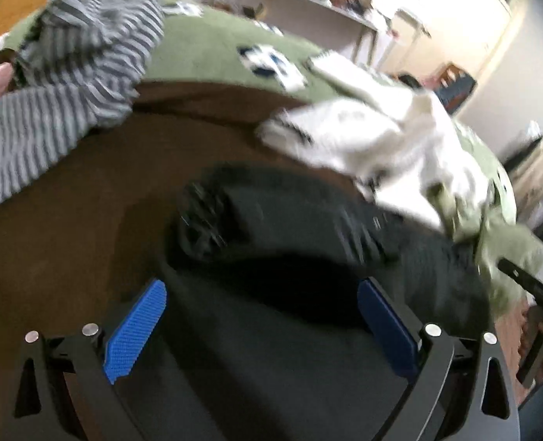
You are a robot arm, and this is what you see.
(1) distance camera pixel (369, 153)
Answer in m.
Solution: ~0.380 metres
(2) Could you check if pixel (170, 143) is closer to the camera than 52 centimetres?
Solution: Yes
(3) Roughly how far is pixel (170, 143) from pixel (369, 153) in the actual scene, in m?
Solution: ~0.328 metres
